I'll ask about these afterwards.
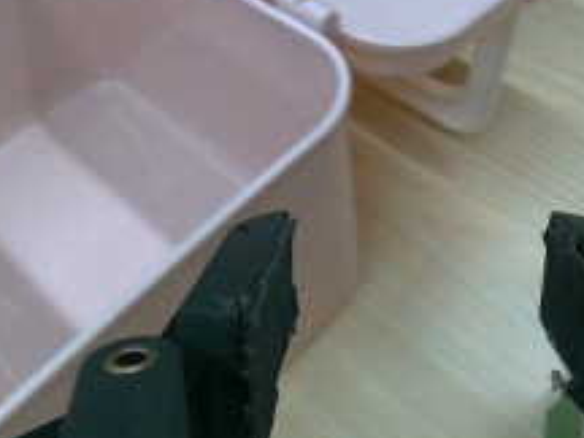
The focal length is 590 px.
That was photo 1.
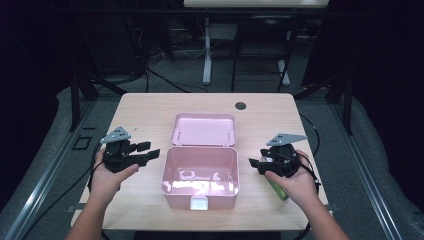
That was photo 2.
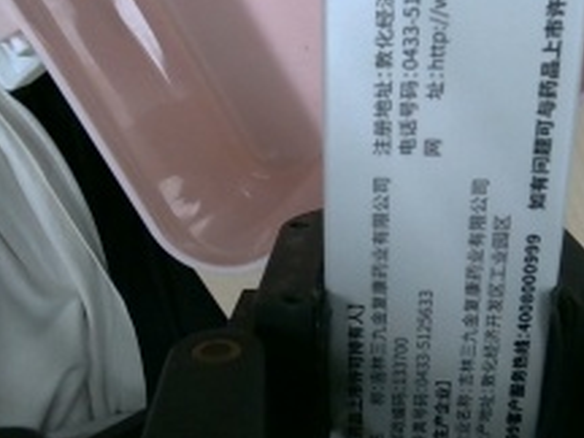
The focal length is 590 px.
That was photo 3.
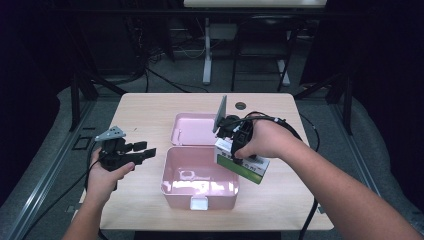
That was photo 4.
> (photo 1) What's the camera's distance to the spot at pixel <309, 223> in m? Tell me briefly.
0.180 meters or so.
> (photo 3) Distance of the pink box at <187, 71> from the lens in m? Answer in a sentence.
It's roughly 0.294 meters from the lens.
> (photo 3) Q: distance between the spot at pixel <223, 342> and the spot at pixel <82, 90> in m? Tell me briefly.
Around 0.132 meters.
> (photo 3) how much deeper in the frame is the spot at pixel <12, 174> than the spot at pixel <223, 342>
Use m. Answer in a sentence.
It's 0.278 meters farther away.
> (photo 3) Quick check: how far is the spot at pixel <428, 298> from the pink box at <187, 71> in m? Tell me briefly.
Roughly 0.243 meters in a straight line.
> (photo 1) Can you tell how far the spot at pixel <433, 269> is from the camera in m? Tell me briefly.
Approximately 0.265 meters.
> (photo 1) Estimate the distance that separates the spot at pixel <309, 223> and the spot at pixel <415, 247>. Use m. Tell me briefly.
Just about 0.107 meters.
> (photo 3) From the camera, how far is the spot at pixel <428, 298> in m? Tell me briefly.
About 0.076 meters.
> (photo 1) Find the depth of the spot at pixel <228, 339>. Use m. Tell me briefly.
About 0.073 meters.
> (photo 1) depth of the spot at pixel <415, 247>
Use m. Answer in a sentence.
The spot at pixel <415, 247> sits about 0.272 meters away.
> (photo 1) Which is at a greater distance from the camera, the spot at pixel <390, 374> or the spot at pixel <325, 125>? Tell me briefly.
the spot at pixel <390, 374>
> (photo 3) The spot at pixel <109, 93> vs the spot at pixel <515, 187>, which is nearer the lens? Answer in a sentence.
The spot at pixel <515, 187> is closer to the camera.
